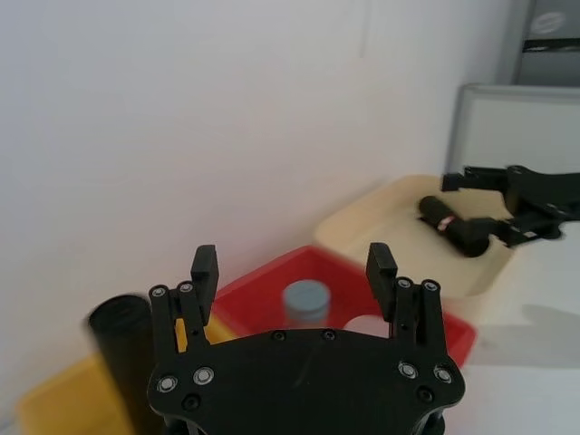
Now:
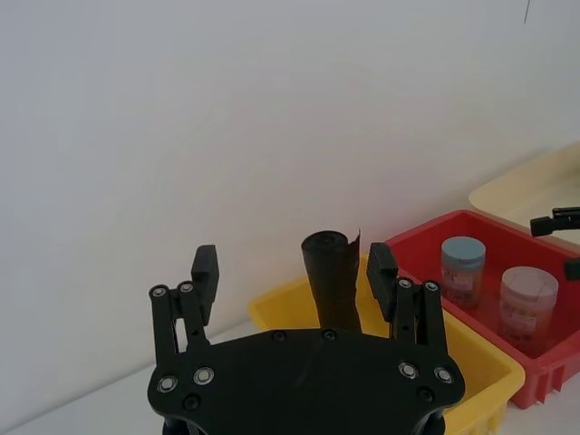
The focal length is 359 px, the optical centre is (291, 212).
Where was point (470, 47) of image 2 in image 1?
[311, 75]
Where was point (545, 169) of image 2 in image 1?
[380, 201]
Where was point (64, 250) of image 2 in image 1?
out of view
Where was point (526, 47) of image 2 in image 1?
[362, 83]
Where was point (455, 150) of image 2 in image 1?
[298, 183]
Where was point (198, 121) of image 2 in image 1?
out of view
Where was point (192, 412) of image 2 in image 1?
on the gripper
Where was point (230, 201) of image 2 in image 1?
out of view
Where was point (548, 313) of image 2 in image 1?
hidden
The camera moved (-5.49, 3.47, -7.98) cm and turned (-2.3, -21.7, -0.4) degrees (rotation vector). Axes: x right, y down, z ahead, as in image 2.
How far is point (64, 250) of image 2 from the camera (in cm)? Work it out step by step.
Match in image 1: out of view, so can't triangulate
Depth ≈ 34.8 cm
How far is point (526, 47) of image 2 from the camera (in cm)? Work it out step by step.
Match in image 1: (362, 83)
Lens distortion: small
With the camera's turn undone = (362, 83) rotated by (2.3, 21.7, 0.4) degrees = (527, 44)
Disparity in y = 44 − 47 = -3 px, too small to triangulate
Depth ≈ 56.9 cm
